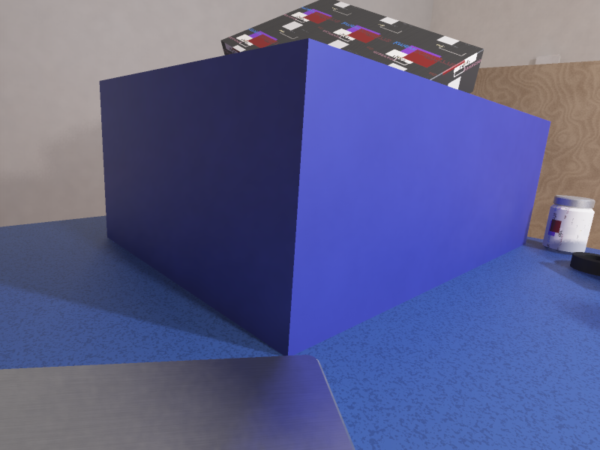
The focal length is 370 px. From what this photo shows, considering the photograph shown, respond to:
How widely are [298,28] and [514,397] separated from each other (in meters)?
0.49

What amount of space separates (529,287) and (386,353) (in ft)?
0.90

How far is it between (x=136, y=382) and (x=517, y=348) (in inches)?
11.63

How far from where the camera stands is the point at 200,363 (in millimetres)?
243

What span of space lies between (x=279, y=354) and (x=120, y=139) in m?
0.35

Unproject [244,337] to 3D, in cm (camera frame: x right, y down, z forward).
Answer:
(-4.5, 9.1, 30.0)

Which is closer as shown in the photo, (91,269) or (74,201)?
(91,269)

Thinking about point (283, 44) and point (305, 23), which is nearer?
point (283, 44)

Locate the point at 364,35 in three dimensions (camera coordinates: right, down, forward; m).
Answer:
(0.083, -0.243, 0.476)

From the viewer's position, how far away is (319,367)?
0.25m

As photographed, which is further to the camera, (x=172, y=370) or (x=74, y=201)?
(x=74, y=201)

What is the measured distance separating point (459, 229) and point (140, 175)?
15.35 inches

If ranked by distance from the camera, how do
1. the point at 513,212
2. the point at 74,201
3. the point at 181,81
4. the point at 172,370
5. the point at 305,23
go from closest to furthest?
the point at 172,370
the point at 181,81
the point at 305,23
the point at 513,212
the point at 74,201

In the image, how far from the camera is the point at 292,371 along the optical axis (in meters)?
0.24

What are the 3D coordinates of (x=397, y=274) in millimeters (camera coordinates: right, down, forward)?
(97, 50, 368)

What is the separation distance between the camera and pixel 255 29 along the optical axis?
0.53 m

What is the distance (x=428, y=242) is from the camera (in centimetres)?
40.3

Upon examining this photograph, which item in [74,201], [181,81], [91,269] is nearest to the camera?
[181,81]

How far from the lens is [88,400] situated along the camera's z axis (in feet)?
0.67

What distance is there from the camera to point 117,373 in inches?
8.93

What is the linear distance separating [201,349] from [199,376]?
0.05 metres

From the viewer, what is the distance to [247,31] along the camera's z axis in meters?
0.53

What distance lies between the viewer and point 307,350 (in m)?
0.29
